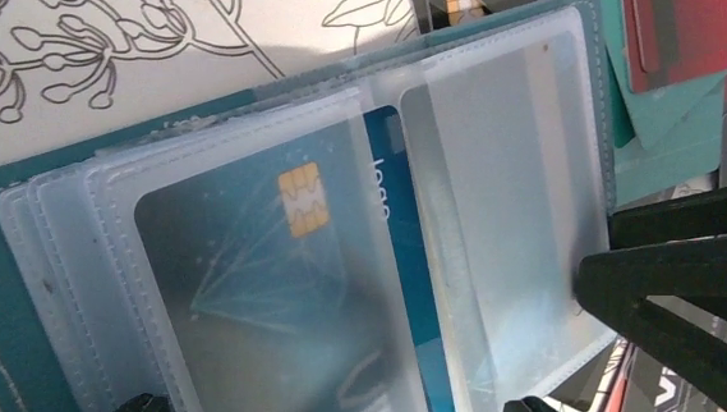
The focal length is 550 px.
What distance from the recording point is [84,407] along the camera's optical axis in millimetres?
89

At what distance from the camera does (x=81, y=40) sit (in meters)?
0.088

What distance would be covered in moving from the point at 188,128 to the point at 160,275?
0.101ft

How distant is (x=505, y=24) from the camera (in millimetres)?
134

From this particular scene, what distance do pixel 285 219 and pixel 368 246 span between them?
0.019 meters

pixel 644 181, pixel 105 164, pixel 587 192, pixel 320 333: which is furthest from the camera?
pixel 644 181

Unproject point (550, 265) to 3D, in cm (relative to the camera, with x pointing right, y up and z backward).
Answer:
(4.8, -1.5, -14.6)

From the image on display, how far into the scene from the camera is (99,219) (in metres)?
0.079

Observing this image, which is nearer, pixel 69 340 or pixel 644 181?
pixel 69 340

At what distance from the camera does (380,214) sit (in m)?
0.105

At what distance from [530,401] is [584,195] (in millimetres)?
81

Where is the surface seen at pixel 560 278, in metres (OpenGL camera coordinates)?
(0.052, -0.019, -0.149)

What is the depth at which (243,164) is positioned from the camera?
0.282 feet

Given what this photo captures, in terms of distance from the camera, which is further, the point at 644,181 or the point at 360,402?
the point at 644,181

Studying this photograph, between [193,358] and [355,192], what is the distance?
1.58 inches

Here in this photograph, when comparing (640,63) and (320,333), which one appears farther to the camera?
(640,63)

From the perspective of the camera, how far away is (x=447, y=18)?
0.130 m

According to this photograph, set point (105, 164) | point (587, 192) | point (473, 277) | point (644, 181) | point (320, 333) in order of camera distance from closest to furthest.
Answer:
1. point (105, 164)
2. point (320, 333)
3. point (473, 277)
4. point (587, 192)
5. point (644, 181)

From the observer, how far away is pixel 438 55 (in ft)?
0.384

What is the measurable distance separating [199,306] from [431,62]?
2.64 inches

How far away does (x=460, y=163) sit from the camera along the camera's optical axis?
0.397 feet

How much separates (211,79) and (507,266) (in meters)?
0.080

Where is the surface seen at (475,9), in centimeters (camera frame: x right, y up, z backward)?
(2.6, 4.6, -13.4)
